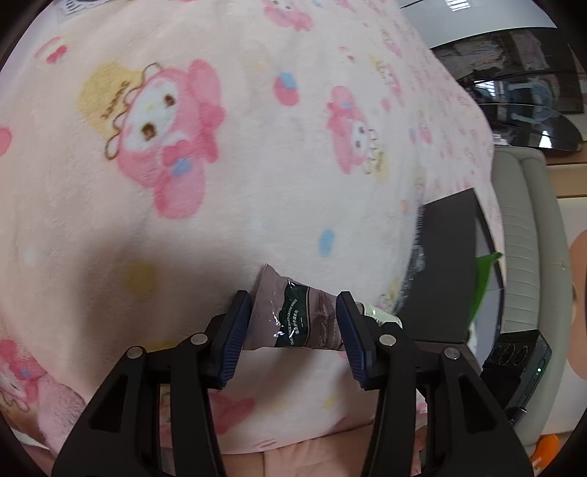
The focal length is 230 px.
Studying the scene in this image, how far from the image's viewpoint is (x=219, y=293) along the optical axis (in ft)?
0.35

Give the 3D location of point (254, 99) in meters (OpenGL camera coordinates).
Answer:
(-0.024, 0.087, -0.120)

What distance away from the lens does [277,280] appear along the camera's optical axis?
122 millimetres

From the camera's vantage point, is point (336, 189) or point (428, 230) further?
point (428, 230)

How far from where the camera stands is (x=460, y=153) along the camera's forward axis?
52.1 cm

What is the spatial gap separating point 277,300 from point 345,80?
0.695 feet

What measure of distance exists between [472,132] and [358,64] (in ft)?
2.84

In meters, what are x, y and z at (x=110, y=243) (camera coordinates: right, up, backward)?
(-0.077, -0.002, -0.073)

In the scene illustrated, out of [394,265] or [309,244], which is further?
[394,265]

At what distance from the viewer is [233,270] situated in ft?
0.36

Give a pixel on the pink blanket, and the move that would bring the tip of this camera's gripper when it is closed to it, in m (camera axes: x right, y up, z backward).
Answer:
(220, 165), offset (-0.036, 0.072, 0.023)

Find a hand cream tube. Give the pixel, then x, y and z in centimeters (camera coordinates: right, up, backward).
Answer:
[294,316], at (0.1, -4.1, -11.6)

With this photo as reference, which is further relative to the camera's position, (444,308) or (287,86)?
(444,308)

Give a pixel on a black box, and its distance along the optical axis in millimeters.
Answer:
(451, 264), 214 millimeters

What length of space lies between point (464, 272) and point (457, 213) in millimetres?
102

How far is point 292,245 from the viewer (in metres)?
0.14

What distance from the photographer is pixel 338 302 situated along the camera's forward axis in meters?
0.11

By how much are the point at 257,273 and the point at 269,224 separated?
0.03 meters

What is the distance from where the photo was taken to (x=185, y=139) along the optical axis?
95mm

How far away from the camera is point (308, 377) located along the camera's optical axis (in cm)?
14.6
